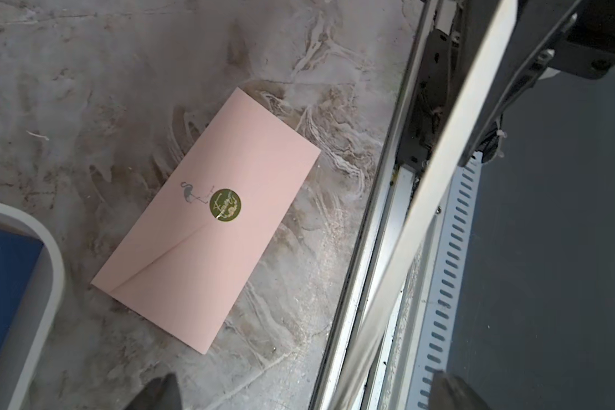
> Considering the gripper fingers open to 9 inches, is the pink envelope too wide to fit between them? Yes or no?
No.
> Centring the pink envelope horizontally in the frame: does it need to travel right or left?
Right.
